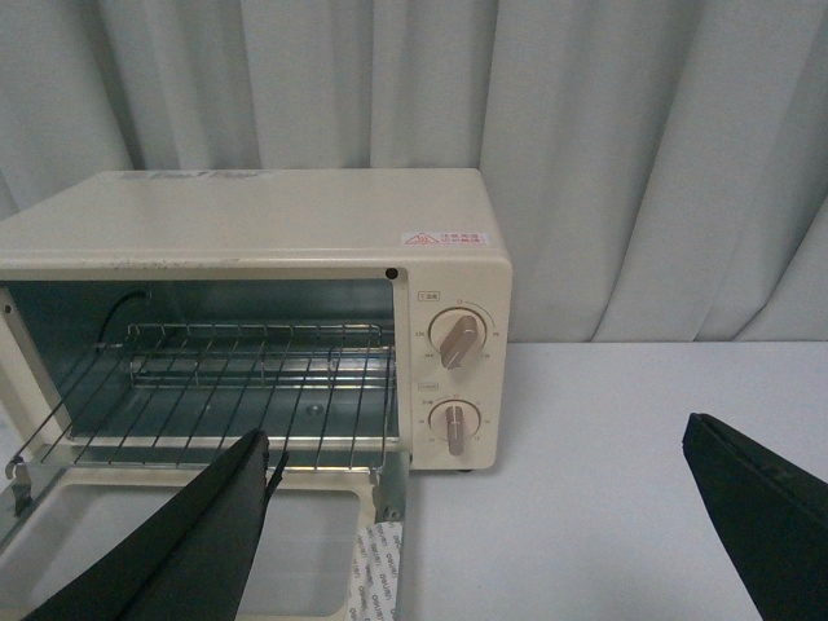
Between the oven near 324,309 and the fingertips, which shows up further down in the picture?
In the picture, the fingertips appear further down.
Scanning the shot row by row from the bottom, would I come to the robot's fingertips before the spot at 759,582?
No.
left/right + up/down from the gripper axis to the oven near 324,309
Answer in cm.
Go 9.7 centimetres left and 17.6 centimetres down.
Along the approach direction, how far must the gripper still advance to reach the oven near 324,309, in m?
I'd say 0.362 metres.
